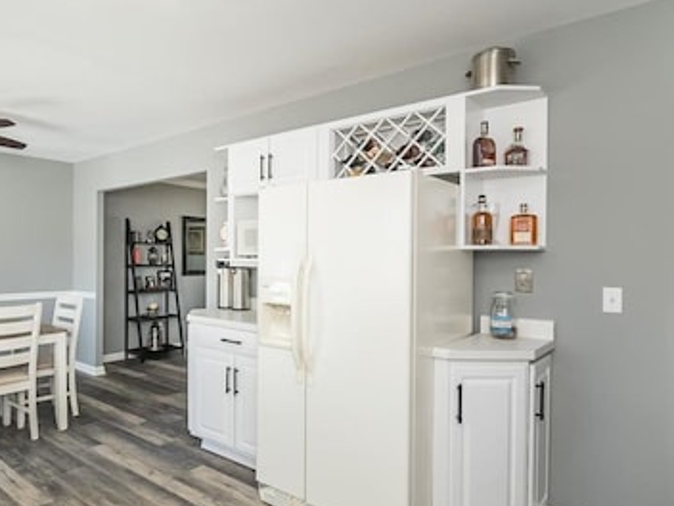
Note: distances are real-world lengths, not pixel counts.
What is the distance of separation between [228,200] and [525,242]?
197 cm

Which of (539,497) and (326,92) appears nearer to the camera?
(539,497)

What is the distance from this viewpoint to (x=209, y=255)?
13.3ft

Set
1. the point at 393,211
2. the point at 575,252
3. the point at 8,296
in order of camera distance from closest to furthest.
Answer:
the point at 393,211, the point at 575,252, the point at 8,296

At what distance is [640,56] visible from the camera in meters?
2.59

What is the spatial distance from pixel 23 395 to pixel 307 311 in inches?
116

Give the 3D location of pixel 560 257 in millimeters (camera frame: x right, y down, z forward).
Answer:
(1075, 30, 2737)

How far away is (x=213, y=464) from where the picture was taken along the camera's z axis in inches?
119

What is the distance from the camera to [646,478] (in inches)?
99.4

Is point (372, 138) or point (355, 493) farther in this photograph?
point (372, 138)

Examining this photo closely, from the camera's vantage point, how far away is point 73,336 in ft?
11.7

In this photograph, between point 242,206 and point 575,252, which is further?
point 242,206

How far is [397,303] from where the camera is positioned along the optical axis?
7.35 ft

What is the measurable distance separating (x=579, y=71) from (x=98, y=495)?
11.1 feet

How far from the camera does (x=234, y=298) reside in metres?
3.68

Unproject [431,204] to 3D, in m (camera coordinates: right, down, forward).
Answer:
(0.41, -0.23, 2.42)

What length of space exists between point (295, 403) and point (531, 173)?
1718 mm

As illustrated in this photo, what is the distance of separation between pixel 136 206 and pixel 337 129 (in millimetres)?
4015

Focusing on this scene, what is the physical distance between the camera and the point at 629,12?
2.61 metres

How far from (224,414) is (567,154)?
8.11 ft

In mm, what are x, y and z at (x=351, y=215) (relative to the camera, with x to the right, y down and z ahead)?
(39, -175, 2357)

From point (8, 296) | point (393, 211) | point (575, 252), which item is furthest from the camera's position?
point (8, 296)

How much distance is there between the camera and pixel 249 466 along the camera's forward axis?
120 inches
